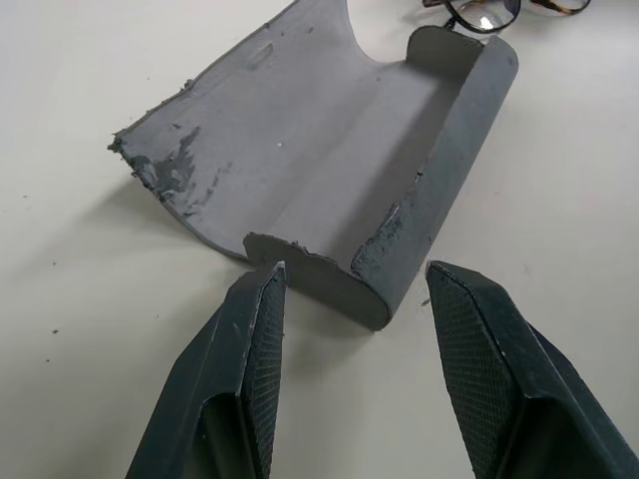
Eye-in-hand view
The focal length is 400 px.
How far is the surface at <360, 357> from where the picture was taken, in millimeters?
127 mm.
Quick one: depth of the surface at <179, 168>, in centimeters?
The surface at <179, 168> sits about 15.3 cm away.
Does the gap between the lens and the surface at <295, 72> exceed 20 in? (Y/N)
N.
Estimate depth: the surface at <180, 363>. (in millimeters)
I'd estimate 66 mm.
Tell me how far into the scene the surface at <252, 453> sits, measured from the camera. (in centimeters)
Depth: 6.5 cm.
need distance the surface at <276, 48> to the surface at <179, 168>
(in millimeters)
I'd say 80 mm.
